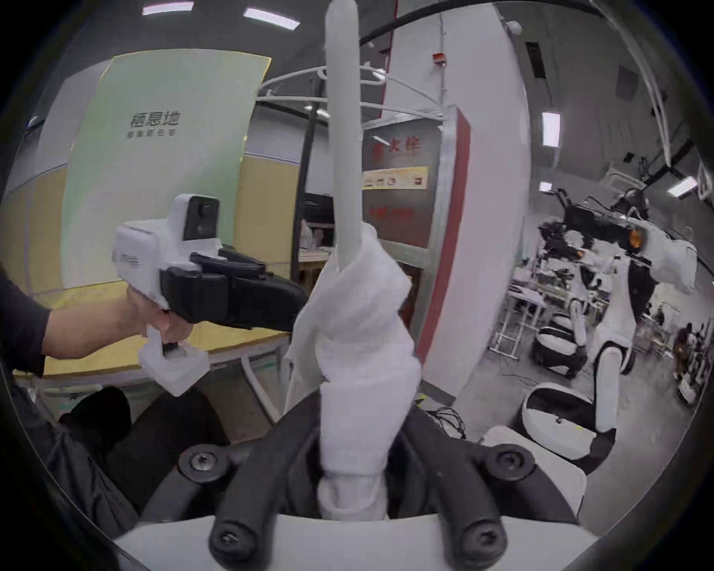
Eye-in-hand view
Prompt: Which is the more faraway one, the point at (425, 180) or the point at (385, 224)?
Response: The point at (385, 224).

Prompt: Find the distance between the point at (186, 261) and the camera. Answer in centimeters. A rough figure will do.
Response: About 13 cm.

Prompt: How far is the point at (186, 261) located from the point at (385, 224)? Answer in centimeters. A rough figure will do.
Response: About 108 cm.

